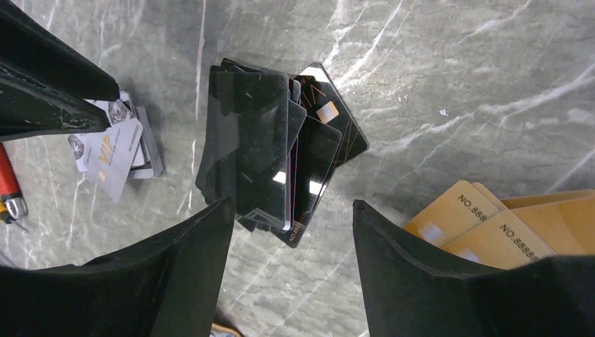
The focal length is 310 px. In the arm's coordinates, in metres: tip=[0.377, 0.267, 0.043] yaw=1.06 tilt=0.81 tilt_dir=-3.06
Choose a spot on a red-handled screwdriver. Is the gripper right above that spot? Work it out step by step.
Red-handled screwdriver: at (11, 196)
Going straight down, the gripper lands at: (319, 189)
Offset right in the image ~ -0.435 m
Offset up in the image ~ -0.072 m
Image right, in the arm's axes = (cos(yaw), sin(yaw)) = (cos(1.06), sin(1.06)) = (0.489, 0.872)
Image up, in the arm's axes = (-sin(yaw), cos(yaw)) = (-0.872, 0.489)
Move = offset right * image right + offset up * image up = -0.435 * (0.489, 0.872) + (-0.072) * (-0.872, 0.489) = (-0.150, -0.415) m
New position = tip + move = (0.377, 0.267) + (-0.150, -0.415) = (0.227, -0.148) m
Length of the move = sqrt((-0.150)**2 + (-0.415)**2) = 0.441 m
Lined up (within 0.02 m)? 0.441 >= 0.02, so no
